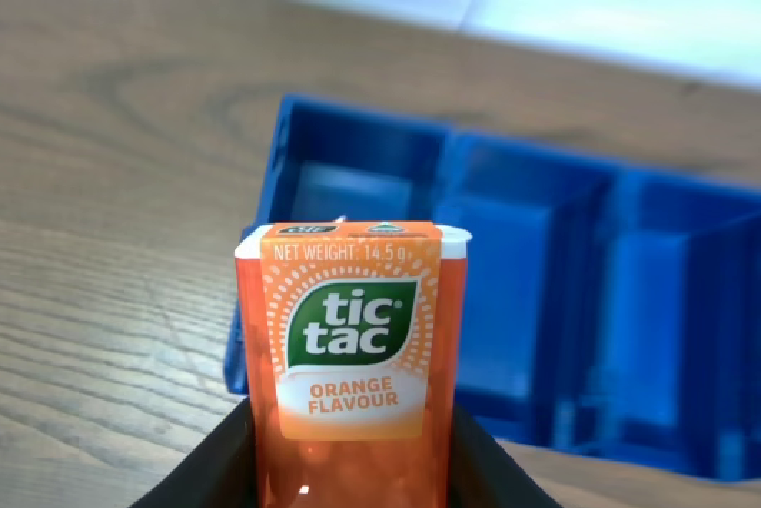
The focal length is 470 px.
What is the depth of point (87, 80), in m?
0.337
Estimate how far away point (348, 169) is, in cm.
32.9
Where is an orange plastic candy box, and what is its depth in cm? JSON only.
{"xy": [351, 285], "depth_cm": 7.2}
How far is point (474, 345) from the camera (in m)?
0.323
